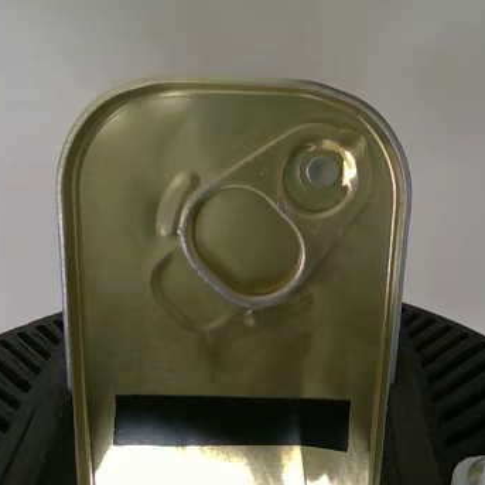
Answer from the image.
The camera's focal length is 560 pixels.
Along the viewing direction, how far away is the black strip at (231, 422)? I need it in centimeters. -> 9.2
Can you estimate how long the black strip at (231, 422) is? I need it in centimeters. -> 3.9
